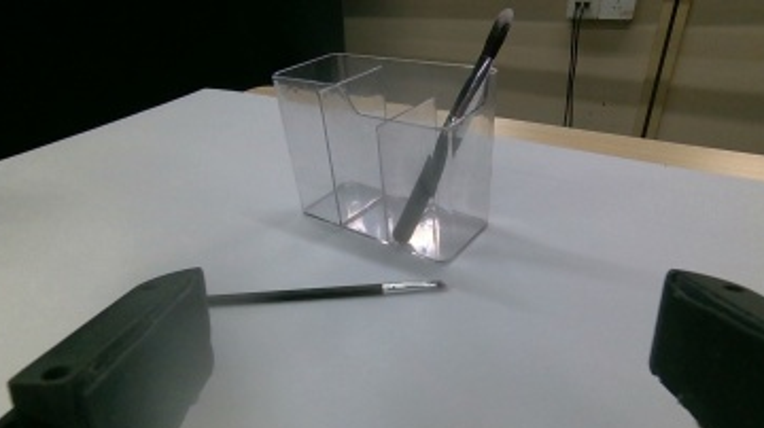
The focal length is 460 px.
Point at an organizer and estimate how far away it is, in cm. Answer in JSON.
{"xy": [368, 155], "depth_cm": 26.5}
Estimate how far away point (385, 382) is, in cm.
20.9
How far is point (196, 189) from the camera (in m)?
0.391
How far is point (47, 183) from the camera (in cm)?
42.7
